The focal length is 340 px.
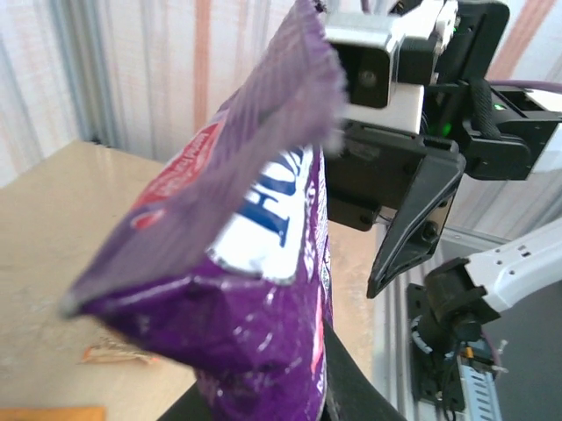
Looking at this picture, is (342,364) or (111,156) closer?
(342,364)

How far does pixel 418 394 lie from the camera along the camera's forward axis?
0.46 metres

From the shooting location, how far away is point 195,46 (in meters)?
0.66

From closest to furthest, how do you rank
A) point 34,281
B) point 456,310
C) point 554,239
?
point 554,239 < point 456,310 < point 34,281

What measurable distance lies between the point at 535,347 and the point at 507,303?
0.24 m

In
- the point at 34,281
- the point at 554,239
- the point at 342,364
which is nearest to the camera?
the point at 342,364

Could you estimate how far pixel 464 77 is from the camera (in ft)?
0.80

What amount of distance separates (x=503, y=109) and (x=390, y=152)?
13.8cm

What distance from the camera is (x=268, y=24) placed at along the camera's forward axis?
0.60 m

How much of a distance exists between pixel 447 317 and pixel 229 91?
557 millimetres

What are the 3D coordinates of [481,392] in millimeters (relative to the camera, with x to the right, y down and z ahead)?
(290, 261, 480)

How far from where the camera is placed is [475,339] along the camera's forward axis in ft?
1.43

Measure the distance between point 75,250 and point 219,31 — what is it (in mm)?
461

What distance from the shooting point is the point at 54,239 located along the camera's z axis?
55.9cm

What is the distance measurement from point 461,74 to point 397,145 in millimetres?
98

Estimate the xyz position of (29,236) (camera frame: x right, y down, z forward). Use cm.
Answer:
(-40.7, 4.6, 55.6)

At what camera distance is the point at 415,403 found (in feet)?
1.49

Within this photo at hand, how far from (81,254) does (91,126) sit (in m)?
0.38

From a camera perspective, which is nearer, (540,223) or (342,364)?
(342,364)

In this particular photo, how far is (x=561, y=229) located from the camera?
376 millimetres

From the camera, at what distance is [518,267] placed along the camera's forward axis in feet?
1.28

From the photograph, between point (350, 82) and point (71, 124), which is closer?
point (350, 82)

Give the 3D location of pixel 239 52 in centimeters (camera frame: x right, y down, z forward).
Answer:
(-7.2, -29.6, 64.5)
